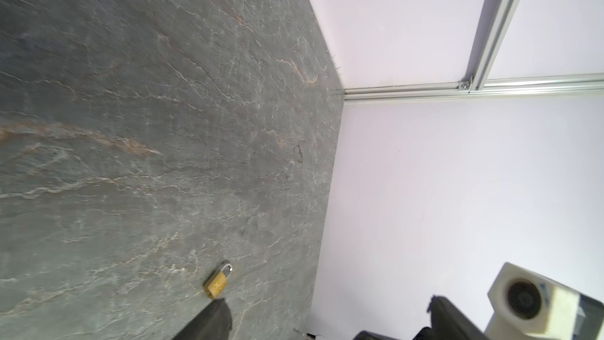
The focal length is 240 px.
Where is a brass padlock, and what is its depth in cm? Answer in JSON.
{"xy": [217, 285], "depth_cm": 29.8}
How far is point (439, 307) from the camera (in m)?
0.09
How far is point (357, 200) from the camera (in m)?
0.71
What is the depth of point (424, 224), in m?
0.65
